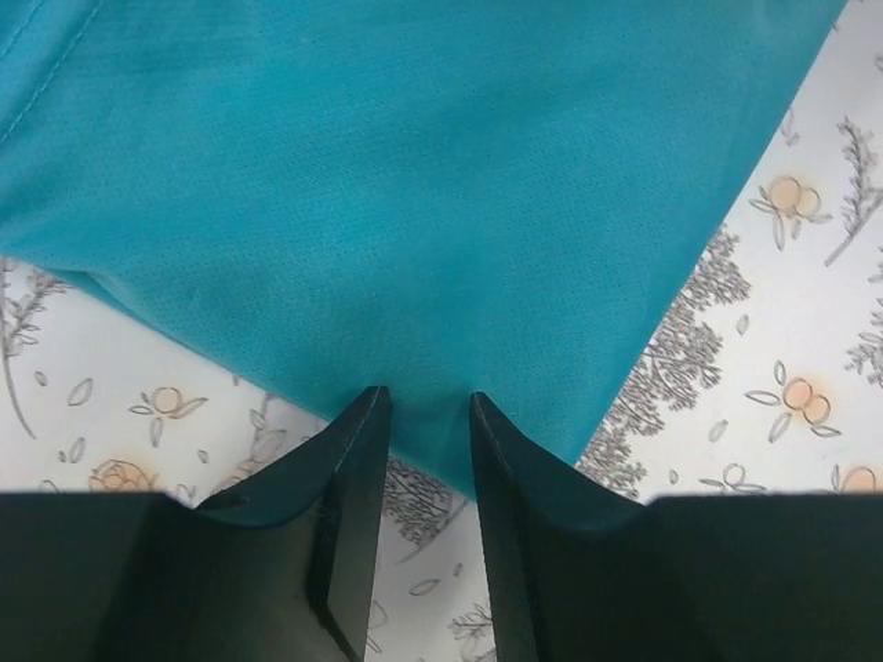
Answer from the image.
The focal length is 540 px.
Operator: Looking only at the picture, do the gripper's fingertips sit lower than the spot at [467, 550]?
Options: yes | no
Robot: no
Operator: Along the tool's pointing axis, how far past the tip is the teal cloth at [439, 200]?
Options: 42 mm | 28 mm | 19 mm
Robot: 42 mm
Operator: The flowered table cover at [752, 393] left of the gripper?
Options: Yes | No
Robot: No
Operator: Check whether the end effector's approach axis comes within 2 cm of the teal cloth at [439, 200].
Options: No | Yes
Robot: No
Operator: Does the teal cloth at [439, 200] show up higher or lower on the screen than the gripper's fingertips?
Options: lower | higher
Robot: higher
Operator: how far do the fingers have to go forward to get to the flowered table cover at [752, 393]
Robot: 9 mm
